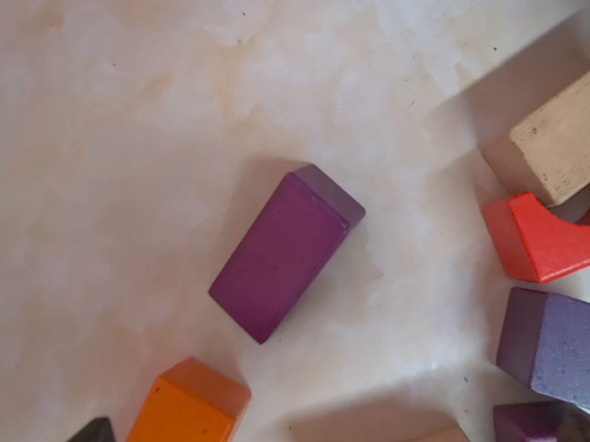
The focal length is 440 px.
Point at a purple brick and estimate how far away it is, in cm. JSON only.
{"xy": [310, 214], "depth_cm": 15.3}
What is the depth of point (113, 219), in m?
0.178
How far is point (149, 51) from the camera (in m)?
0.187
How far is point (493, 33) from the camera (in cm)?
18.5
